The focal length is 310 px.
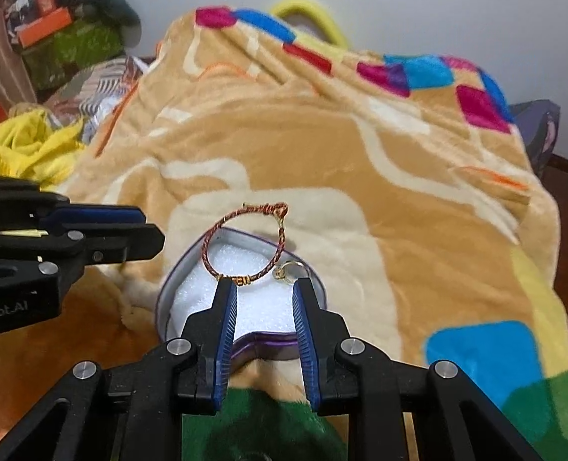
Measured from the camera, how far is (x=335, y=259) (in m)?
0.232

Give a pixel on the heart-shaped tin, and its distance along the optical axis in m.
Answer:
(167, 307), 0.177 m

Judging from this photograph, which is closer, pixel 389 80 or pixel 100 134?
pixel 100 134

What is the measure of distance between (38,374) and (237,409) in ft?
0.413

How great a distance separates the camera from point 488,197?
1.050 feet

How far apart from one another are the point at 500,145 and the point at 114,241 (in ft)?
1.910

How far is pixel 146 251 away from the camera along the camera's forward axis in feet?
0.463

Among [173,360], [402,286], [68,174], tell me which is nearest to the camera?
[173,360]

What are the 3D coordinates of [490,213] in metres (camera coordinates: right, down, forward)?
(0.226, -0.015, 0.282)

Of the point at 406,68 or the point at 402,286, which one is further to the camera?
the point at 406,68

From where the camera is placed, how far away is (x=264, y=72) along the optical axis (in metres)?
0.491

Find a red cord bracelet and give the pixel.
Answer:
(247, 239)

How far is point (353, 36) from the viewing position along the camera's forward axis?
113.3cm

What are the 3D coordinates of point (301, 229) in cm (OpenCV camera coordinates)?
(1.4, -0.1, 25.1)

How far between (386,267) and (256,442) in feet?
0.498

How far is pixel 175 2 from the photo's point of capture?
3.839 ft

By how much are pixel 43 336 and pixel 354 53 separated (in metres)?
0.766

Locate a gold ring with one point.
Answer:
(289, 270)

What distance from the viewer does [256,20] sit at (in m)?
0.557

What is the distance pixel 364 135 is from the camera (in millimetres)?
298
